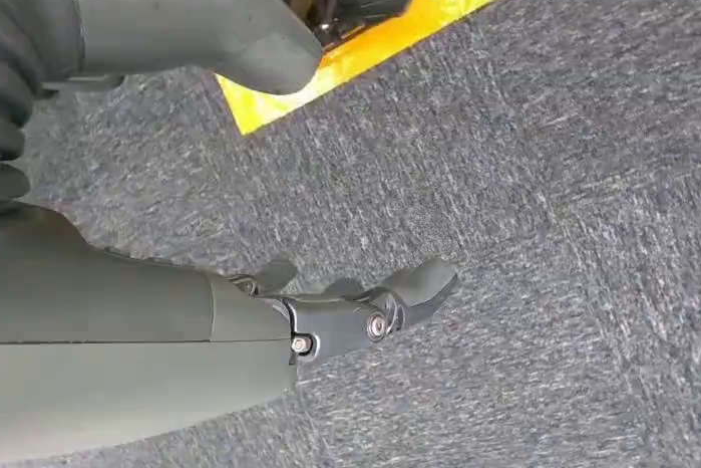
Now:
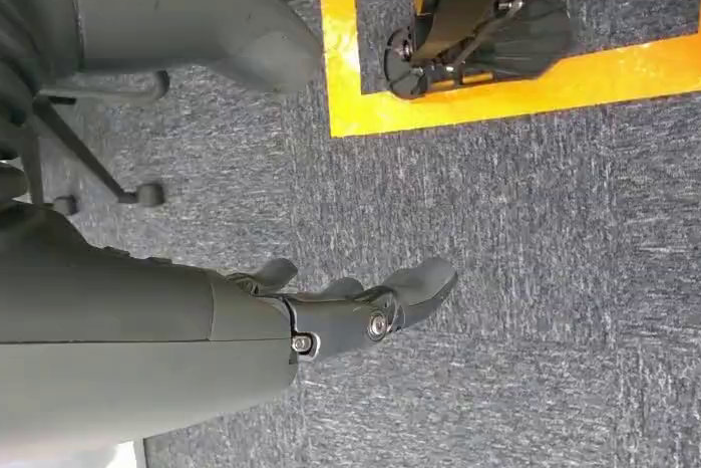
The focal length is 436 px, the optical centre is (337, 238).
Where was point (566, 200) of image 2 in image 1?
[467, 109]
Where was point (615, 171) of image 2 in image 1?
[496, 68]
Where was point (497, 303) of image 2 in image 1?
[446, 226]
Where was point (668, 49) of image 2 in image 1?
out of view
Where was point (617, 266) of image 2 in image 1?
[531, 149]
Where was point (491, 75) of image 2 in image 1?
[364, 24]
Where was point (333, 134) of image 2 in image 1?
[243, 131]
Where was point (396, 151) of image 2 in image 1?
[306, 124]
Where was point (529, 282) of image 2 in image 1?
[465, 195]
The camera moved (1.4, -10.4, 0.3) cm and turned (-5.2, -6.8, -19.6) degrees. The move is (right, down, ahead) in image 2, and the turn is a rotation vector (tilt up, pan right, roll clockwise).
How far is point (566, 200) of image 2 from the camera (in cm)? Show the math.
Same point in image 1: (467, 109)
Lens distortion: small
Corrected for the turn = (467, 109) rotated by (5.2, 6.8, 19.6) degrees = (576, 123)
Parallax in y = 123 - 200 = -77 px
Pixels from centre = 123 - 238 = -115 px
Depth = (focal length * move down - pixels from centre * move ahead) / parallax = (436 * (-10.4) - (-115) * 0.3) / (-77) = (-4534.4 - (-34.5)) / (-77) = -4499.9 / (-77) = 58.4 cm
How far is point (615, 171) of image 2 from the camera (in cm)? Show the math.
Same point in image 1: (496, 68)
Lens distortion: small
Corrected for the turn = (496, 68) rotated by (5.2, 6.8, 19.6) degrees = (625, 89)
Parallax in y = 89 - 171 = -82 px
Pixels from centre = 89 - 238 = -149 px
Depth = (focal length * move down - pixels from centre * move ahead) / parallax = (436 * (-10.4) - (-149) * 0.3) / (-82) = (-4534.4 - (-44.7)) / (-82) = -4489.7 / (-82) = 54.8 cm
